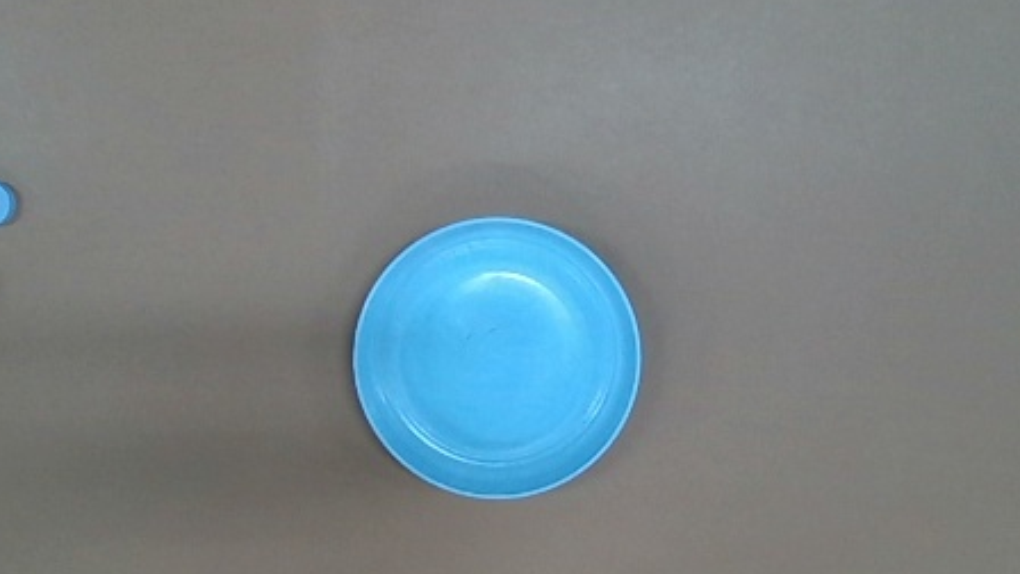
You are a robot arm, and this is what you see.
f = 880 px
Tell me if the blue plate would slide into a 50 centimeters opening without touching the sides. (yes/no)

Yes.

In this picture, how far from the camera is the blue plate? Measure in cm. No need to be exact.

63 centimeters.

